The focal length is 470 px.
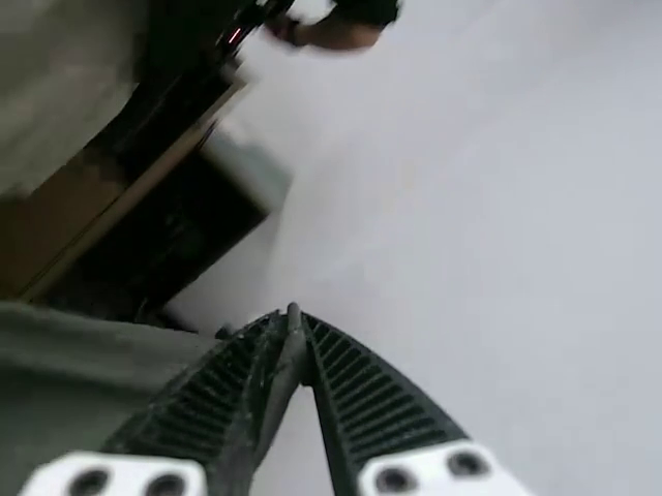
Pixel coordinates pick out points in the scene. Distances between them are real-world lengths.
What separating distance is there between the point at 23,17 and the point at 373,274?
2.567ft

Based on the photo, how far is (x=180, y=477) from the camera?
0.237 ft

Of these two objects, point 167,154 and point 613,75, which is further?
point 613,75

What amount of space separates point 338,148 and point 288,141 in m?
0.158

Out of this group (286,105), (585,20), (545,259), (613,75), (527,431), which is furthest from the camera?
(286,105)

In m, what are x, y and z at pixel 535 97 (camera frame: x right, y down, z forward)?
(0.470, -0.323, 1.054)

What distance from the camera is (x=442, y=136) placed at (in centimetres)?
117.0

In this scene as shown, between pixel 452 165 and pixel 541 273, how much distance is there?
1.280ft

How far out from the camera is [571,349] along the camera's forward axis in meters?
0.679

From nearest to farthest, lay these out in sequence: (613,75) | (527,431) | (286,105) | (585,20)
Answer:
(527,431) → (613,75) → (585,20) → (286,105)

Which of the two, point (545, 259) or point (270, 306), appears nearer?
point (545, 259)

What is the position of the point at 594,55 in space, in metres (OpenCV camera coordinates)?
(0.579, -0.403, 1.013)

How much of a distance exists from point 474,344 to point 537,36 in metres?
0.819

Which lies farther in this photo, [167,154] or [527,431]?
[167,154]

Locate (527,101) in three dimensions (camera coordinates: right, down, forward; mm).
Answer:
(455, -317, 1063)

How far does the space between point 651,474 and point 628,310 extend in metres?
0.221

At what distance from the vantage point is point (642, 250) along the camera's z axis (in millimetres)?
700

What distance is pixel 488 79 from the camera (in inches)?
46.51

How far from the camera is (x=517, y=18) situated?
1228 mm

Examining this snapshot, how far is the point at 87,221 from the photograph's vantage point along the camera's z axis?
33.32 inches

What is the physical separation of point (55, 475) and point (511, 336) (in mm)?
770

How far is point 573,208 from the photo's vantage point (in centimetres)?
82.2

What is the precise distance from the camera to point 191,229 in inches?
50.41
